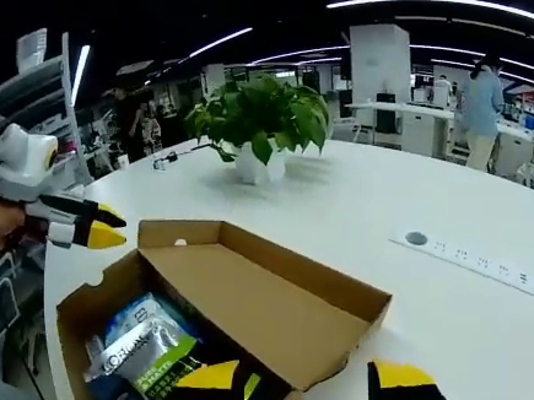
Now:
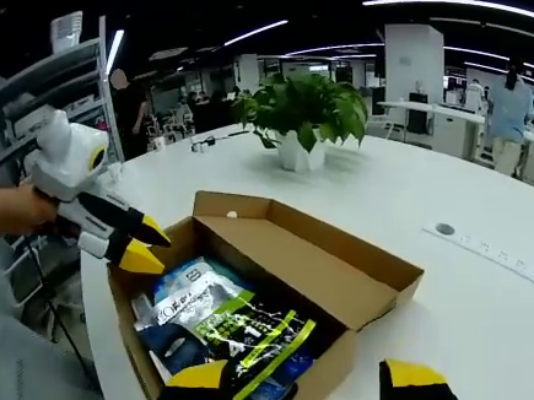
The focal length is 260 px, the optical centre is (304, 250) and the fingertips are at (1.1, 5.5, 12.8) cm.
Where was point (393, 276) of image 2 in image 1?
[358, 304]
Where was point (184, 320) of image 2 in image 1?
[128, 372]
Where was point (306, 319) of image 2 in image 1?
[249, 373]
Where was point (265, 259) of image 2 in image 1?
[206, 300]
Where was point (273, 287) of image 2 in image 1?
[214, 335]
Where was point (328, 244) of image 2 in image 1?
[285, 271]
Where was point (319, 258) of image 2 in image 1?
[277, 287]
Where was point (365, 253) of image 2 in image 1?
[326, 279]
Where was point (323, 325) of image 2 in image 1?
[268, 381]
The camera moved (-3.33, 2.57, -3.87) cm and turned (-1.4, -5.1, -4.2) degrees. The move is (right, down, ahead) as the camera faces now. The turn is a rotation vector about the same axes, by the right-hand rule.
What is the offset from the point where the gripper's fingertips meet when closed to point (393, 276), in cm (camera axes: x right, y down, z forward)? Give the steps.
Same point in image 1: (358, 304)
Lens distortion: small
Without the rotation = (358, 304) rotated by (1.4, 5.1, 4.2) degrees = (378, 303)
Shift in y = 303 - 276 = 27 px
Pixels from centre = 303 - 250 = 53 px
Depth = (focal length × move down - pixels from centre × move ahead) / shift = (260 × 2.57 - 53 × (-3.87)) / 27 = (668.2 - (-205.11)) / 27 = 873.31 / 27 = 32.3 cm
Right of the camera ≈ 11.6 cm
Down from the camera ≈ 3.4 cm
From the fingertips = (right, down, depth) - fingertips = (11.6, 3.4, 32.3) - (1.1, 5.5, 12.8) = (10.5, -2.1, 19.5) cm
Would closing now pinch that exact spot? no
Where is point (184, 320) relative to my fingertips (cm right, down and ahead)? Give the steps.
Same point in image 1: (128, 372)
Lens distortion: too large to triangulate
Depth by eye ≈ 23.4 cm
Right of the camera ≈ -12.0 cm
Down from the camera ≈ 7.1 cm
From the fingertips = (right, down, depth) - fingertips = (-12.0, 7.1, 23.4) - (1.1, 5.5, 12.8) = (-13.1, 1.6, 10.6) cm
Would closing now pinch that exact spot? no
